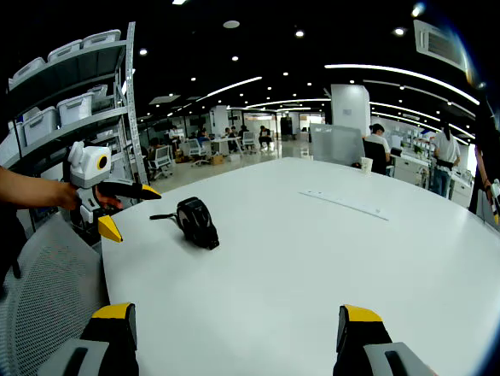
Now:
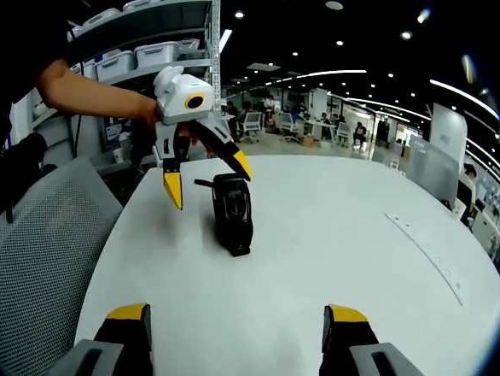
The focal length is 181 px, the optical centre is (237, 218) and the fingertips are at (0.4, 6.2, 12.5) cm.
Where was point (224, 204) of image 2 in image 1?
[194, 217]
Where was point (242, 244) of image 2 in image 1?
[213, 240]
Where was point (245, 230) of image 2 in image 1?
[211, 231]
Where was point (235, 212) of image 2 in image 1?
[204, 219]
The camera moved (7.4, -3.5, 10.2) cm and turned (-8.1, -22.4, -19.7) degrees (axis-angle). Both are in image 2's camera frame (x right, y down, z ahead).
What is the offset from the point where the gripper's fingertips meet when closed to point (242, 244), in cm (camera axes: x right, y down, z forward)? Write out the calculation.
In image 1: (213, 240)
Lens distortion: small
Without the rotation = (213, 240) rotated by (8.1, 22.4, 19.7) degrees = (282, 218)
Shift in x = 282 − 242 = 40 px
Pixels from centre = 282 − 237 = 45 px
Depth = (focal length × move right − pixels from centre × move ahead) ÷ shift = (181 × 7.4 − 45 × 10.2) ÷ 40 = (1339.4 − 459) ÷ 40 = 880.4 ÷ 40 = 22.0 cm
Right of the camera = (x − centre x) × depth ÷ focal length = (242 − 237) × 22.0 ÷ 181 = 0.6 cm
Down from the camera = (y − centre y) × depth ÷ focal length = (244 − 218) × 22.0 ÷ 181 = 3.2 cm
From the fingertips = (right, down, depth) − fingertips = (0.6, 3.2, 22.0) − (0.4, 6.2, 12.5) = (0.2, -3.0, 9.5) cm
If I closed now, would that point be between the fingertips? no
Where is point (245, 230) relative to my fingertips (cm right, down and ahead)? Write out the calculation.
In image 1: (211, 231)
Lens distortion: small
Without the rotation = (211, 231) rotated by (8.1, 22.4, 19.7) degrees = (283, 208)
Shift in x = 283 − 245 = 38 px
Pixels from centre = 283 − 237 = 46 px
Depth = (focal length × move right − pixels from centre × move ahead) ÷ shift = (181 × 7.4 − 46 × 10.2) ÷ 38 = (1339.4 − 469.2) ÷ 38 = 870.2 ÷ 38 = 22.9 cm
Right of the camera = (x − centre x) × depth ÷ focal length = (245 − 237) × 22.9 ÷ 181 = 1.0 cm
Down from the camera = (y − centre y) × depth ÷ focal length = (230 − 218) × 22.9 ÷ 181 = 1.5 cm
From the fingertips = (right, down, depth) − fingertips = (1.0, 1.5, 22.9) − (0.4, 6.2, 12.5) = (0.6, -4.7, 10.4) cm
If I closed now, would that point be between the fingertips? no
